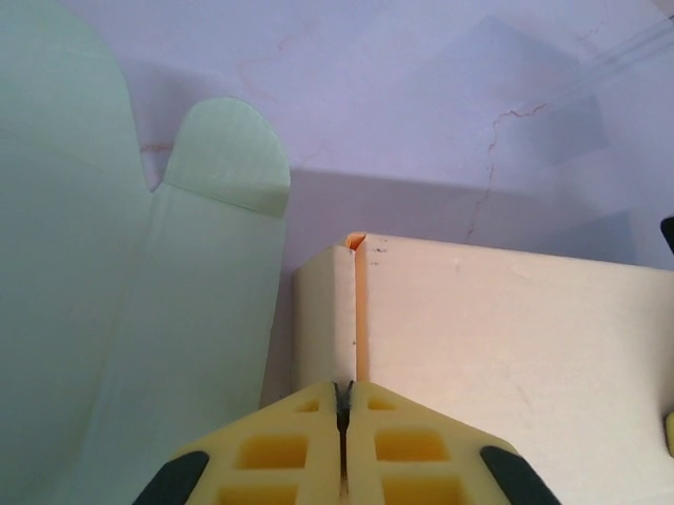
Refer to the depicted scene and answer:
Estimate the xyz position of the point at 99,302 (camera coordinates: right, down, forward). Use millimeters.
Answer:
(-60, 13, 103)

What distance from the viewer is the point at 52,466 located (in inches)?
3.60

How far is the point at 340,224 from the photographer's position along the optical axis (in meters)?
0.153

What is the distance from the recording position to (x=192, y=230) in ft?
0.394

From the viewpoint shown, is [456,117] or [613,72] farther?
[613,72]

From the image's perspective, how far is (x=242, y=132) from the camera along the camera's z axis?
0.136 m

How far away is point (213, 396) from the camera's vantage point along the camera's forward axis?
0.115m

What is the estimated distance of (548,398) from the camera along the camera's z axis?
12.2 centimetres

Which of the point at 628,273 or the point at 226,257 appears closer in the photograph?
the point at 226,257

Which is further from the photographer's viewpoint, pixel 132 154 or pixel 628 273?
pixel 628 273

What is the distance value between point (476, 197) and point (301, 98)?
10.3 cm

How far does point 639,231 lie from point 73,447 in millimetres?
389

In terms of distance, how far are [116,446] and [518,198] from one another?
21.7 centimetres

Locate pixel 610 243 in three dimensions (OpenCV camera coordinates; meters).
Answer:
(0.194, -0.006, 0.292)

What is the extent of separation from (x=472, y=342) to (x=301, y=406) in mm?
56

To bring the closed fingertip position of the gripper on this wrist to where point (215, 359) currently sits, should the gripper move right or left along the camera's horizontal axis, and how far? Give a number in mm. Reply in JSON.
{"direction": "left", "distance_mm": 36}

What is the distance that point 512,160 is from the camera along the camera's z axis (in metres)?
0.234

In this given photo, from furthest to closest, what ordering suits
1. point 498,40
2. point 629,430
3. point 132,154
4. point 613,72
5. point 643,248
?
point 613,72, point 643,248, point 498,40, point 629,430, point 132,154

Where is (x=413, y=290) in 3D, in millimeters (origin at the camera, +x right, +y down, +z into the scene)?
(20, 10, 109)

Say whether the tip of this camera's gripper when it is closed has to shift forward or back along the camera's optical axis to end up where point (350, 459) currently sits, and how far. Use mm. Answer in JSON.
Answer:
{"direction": "back", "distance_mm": 32}

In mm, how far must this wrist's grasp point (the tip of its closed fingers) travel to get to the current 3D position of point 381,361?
14

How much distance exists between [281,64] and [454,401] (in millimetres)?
126

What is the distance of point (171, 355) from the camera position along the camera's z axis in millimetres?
110

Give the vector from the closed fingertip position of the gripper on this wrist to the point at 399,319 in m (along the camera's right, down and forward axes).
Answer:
(0.014, -0.018, 0.012)

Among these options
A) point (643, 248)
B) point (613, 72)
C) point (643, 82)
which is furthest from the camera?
point (643, 82)

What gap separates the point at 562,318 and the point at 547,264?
0.059 feet

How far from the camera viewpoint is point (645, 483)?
0.134 metres
